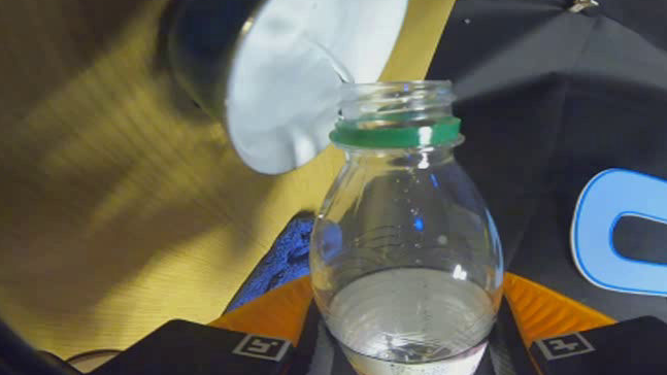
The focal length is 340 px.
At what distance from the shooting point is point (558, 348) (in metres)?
0.066

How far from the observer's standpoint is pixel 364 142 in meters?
0.087

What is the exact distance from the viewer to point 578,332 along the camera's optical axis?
69 mm

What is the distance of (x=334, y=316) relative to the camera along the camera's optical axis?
0.334ft

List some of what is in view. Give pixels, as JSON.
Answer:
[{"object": "white-lined teacup", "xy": [310, 55]}, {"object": "clear plastic water bottle", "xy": [406, 265]}]

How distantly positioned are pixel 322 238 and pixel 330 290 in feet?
0.060

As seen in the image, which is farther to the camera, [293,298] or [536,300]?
[293,298]

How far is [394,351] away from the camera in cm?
9.5

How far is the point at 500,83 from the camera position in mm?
525

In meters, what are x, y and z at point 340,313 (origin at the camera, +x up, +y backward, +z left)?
(-0.045, -0.100, -0.001)

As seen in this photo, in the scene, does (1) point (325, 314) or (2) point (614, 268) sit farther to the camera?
(2) point (614, 268)

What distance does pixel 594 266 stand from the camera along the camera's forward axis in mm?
366

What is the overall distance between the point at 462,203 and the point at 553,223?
47.6 centimetres

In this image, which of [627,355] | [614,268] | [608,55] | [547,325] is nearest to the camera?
[627,355]

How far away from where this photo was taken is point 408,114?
3.32 inches

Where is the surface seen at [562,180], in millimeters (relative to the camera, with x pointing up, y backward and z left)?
(11, -495, -396)

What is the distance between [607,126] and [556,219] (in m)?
0.243

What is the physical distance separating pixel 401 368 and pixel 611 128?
640mm
